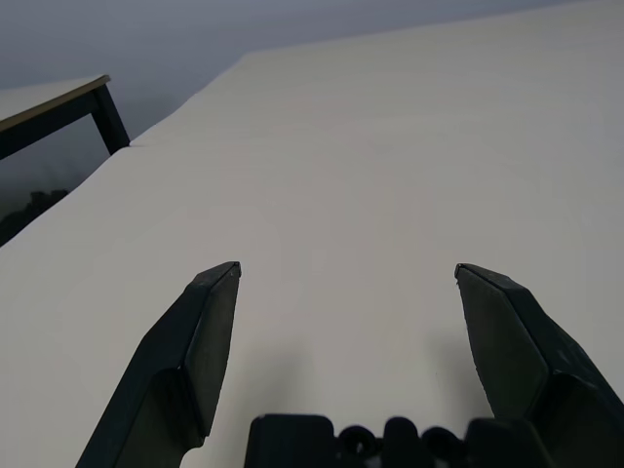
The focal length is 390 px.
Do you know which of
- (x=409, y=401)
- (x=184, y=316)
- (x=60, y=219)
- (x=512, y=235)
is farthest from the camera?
(x=60, y=219)

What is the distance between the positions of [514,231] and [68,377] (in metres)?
0.258

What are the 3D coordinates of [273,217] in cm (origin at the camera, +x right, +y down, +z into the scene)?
(-2.9, -1.4, 28.6)

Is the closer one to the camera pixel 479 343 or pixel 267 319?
pixel 479 343

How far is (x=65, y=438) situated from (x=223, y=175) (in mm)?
250

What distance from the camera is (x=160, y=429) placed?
72 millimetres

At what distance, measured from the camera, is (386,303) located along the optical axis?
0.198 meters

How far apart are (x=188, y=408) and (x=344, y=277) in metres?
0.148

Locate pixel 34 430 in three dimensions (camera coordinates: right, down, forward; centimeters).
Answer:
(-12.0, 8.4, 16.5)

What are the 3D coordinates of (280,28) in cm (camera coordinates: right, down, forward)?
(-7.9, -51.9, 94.7)

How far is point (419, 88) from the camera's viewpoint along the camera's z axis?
1.655 feet

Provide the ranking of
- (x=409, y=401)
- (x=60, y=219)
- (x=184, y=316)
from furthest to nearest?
(x=60, y=219) → (x=409, y=401) → (x=184, y=316)

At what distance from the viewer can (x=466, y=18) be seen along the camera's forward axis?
809 millimetres

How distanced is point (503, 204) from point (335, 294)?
0.455 feet

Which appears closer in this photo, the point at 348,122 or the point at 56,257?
the point at 56,257

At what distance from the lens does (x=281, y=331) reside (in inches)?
7.53

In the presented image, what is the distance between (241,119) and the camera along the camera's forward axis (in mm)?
499

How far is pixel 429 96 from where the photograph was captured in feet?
1.552

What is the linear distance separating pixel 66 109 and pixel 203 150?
0.819 meters

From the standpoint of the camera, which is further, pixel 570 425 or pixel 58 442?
pixel 58 442

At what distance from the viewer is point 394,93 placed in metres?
0.501

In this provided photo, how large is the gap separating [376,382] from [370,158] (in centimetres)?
23.2

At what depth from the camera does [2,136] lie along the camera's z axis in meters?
0.845
